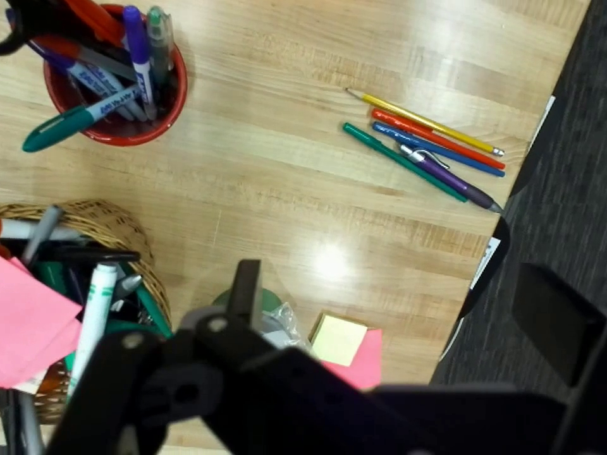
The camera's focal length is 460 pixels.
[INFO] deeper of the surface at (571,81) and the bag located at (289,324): the surface at (571,81)
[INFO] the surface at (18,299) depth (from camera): 303 millimeters
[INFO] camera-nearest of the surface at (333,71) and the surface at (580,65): the surface at (333,71)
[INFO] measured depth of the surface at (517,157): 472 millimeters
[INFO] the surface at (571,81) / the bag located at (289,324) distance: 1525 millimeters
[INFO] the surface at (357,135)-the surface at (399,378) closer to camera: the surface at (357,135)
